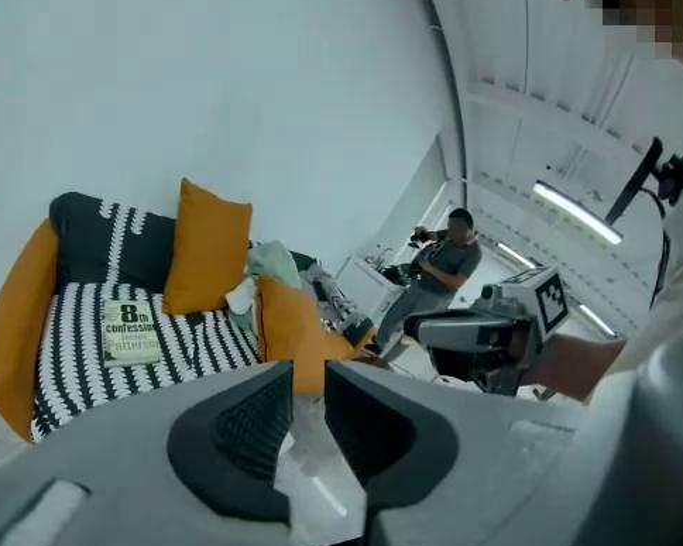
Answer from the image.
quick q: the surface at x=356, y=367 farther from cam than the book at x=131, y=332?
No.
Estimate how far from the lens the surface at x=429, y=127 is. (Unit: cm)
~169.5 cm.
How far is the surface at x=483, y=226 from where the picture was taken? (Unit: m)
~4.149 m.
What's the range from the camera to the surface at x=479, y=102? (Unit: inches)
~58.0 in.
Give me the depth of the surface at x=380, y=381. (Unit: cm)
~8.7 cm.
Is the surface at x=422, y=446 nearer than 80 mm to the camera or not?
Yes.
